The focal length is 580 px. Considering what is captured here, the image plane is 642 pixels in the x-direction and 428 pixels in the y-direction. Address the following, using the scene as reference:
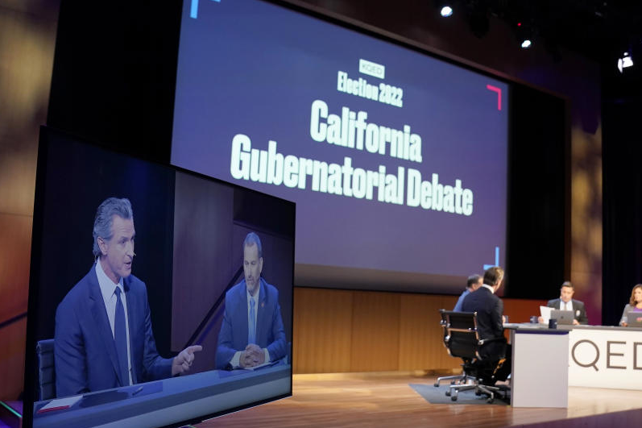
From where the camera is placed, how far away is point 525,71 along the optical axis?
341 inches

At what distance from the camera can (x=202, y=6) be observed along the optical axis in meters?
6.03

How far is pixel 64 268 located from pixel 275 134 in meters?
5.23

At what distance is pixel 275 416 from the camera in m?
4.05

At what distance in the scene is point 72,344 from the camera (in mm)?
1198

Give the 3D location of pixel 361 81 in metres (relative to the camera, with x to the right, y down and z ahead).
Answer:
(0.49, -1.61, 7.11)

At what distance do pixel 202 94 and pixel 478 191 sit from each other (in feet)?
13.7

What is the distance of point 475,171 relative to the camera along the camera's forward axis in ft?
26.7

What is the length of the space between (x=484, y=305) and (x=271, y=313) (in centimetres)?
380

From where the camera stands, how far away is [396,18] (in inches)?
290

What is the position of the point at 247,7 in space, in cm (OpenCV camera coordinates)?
(-79, -224, 635)

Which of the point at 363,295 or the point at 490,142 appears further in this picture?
the point at 490,142

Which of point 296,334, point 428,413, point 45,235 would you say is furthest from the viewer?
point 296,334

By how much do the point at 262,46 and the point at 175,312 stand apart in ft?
17.4

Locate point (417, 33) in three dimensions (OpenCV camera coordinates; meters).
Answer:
(1.25, -2.34, 7.54)

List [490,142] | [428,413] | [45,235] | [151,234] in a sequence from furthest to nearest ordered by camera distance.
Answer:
[490,142], [428,413], [151,234], [45,235]

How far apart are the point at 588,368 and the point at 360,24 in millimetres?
4761

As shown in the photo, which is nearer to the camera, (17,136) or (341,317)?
(17,136)

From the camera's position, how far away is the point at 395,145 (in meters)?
7.26

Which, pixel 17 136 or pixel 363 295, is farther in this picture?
pixel 363 295

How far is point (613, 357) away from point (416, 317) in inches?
89.4

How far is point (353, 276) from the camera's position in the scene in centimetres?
681

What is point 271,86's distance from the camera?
6377 mm
